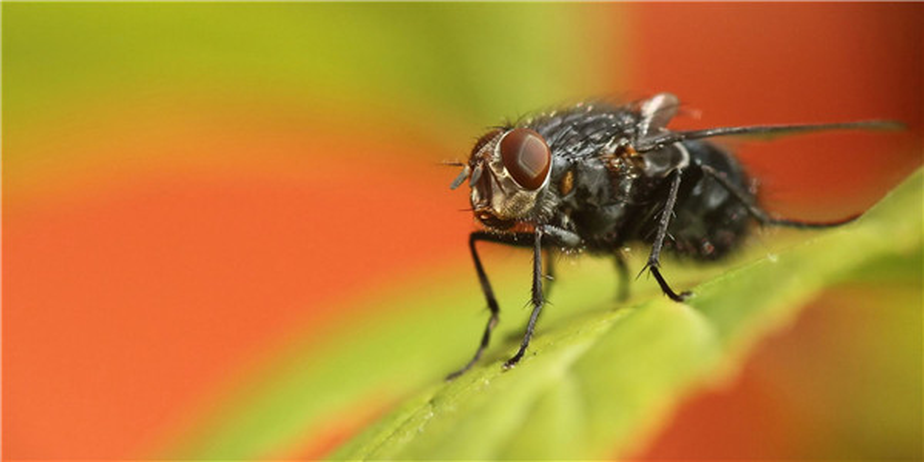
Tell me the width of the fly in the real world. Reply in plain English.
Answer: That'd be about 5 mm.
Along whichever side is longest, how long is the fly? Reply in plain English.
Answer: I'd guess 11 mm.
